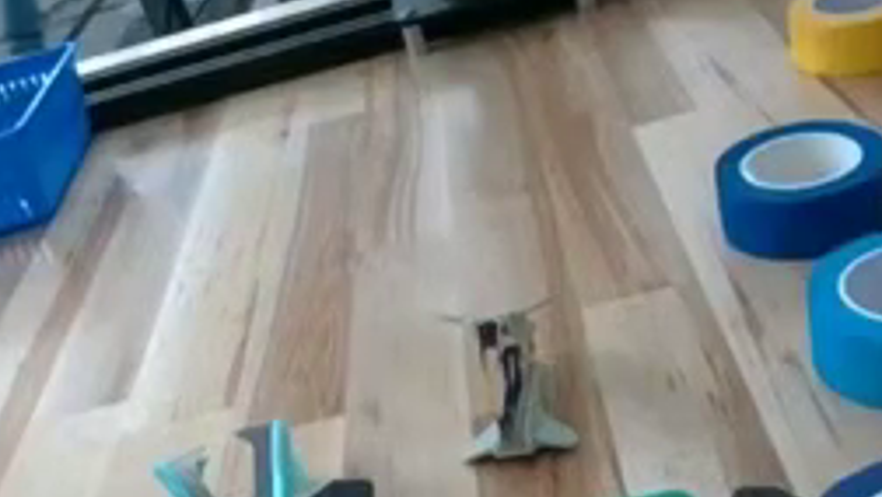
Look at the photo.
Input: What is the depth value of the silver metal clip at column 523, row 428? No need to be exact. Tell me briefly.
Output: Close to 36 cm.
